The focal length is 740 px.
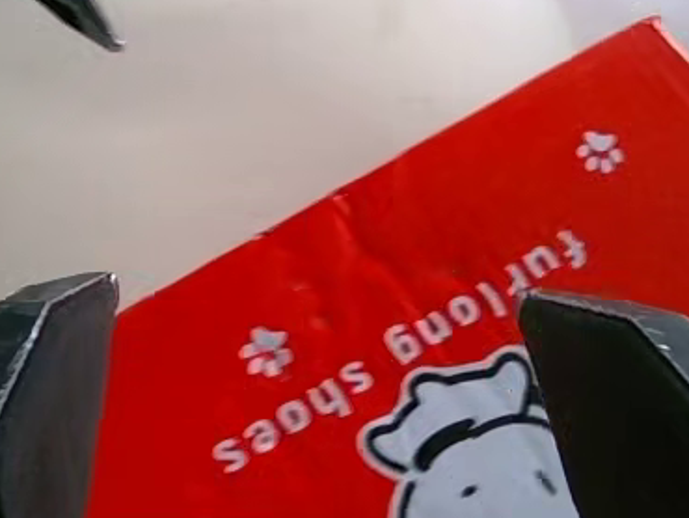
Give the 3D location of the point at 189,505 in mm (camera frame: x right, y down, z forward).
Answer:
(-37, 59, 171)

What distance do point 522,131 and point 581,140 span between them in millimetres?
16

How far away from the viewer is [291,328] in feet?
0.619

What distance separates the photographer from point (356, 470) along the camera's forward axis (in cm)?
17.4

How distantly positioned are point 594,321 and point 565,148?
13.4 cm

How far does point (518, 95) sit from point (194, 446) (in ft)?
0.435

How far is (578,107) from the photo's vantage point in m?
0.216

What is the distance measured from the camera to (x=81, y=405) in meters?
0.082

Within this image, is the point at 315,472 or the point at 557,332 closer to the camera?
the point at 557,332

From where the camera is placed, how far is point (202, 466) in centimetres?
17.4

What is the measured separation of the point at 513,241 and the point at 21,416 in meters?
0.157

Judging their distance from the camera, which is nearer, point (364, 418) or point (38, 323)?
point (38, 323)

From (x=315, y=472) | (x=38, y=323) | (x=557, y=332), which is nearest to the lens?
(x=38, y=323)

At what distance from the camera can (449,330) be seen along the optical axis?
190 mm

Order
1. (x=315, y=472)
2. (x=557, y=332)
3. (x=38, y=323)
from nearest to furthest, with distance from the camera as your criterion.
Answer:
(x=38, y=323) → (x=557, y=332) → (x=315, y=472)

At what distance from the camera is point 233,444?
17.6 cm

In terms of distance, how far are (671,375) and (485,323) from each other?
0.119 meters

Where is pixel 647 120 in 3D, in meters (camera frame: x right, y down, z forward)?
(0.083, -0.038, 0.214)

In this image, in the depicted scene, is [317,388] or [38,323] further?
[317,388]

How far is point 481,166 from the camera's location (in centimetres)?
20.9

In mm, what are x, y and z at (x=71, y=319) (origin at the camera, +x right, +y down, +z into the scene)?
(-30, 7, 79)

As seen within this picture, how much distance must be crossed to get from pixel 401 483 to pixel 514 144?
99 millimetres

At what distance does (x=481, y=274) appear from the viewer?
0.645 feet
